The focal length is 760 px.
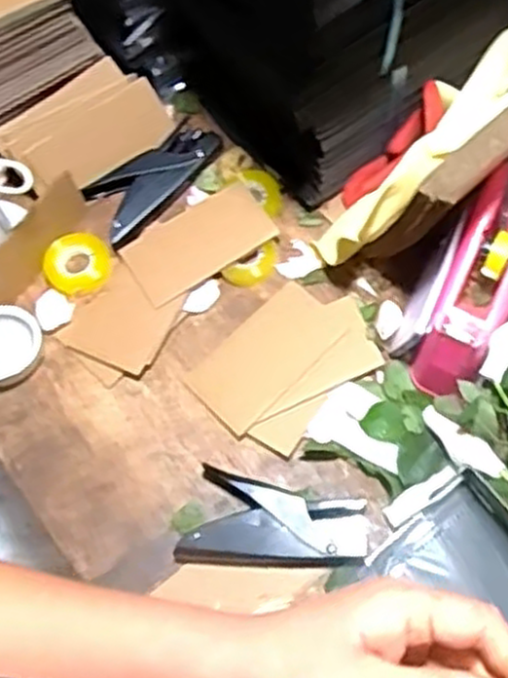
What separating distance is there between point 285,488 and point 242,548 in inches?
2.38

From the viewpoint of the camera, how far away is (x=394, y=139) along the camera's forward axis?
2.368 feet

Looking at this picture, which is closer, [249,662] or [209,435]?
[249,662]

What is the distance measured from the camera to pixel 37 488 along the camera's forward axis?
717 millimetres

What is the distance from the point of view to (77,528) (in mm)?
701

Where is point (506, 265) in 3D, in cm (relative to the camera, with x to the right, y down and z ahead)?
(22.1, -6.4, 63.5)

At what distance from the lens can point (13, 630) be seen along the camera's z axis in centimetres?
40.6

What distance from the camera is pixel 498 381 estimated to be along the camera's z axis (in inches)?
24.11

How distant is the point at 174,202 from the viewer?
0.79m

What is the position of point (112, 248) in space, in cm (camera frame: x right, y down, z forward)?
(-13.2, -9.2, 77.4)

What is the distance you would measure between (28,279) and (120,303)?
0.09m

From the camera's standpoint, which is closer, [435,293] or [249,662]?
[249,662]

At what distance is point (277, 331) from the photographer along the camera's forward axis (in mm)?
727

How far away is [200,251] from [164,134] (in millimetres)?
136

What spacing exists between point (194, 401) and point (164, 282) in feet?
0.40

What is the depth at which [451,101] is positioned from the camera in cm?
70.3

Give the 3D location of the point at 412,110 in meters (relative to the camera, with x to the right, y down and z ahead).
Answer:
(0.157, -0.228, 0.721)

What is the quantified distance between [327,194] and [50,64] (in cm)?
30.2

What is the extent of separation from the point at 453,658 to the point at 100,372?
456 mm

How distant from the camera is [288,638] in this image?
362 millimetres
